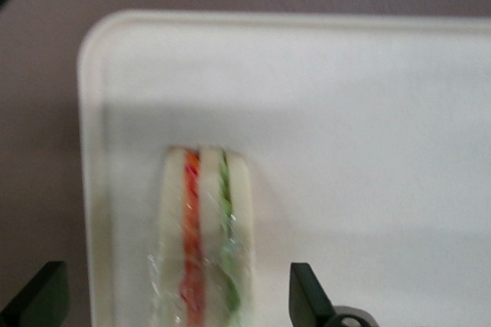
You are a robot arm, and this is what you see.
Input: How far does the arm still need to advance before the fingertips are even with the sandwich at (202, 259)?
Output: 22 millimetres.
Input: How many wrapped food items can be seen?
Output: There is one wrapped food item.
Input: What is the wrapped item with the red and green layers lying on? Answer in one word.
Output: Tray
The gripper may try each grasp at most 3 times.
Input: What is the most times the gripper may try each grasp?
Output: The gripper may try each grasp at most 3 times.
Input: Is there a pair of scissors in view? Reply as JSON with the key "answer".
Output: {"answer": "no"}
